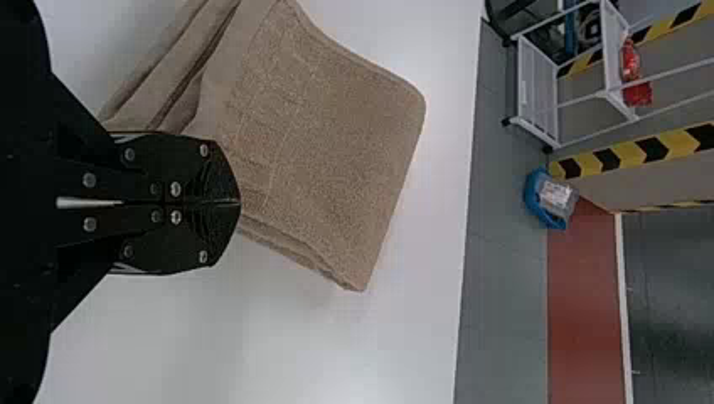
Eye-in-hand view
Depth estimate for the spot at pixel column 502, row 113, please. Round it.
approx. 1.9 m
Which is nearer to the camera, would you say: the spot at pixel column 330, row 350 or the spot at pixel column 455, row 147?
the spot at pixel column 330, row 350
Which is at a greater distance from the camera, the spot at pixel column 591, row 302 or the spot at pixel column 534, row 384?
the spot at pixel column 591, row 302
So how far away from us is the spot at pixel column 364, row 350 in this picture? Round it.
approx. 0.3 m
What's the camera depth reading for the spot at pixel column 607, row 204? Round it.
approx. 2.3 m
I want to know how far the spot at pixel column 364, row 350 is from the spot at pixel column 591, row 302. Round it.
approx. 2.4 m
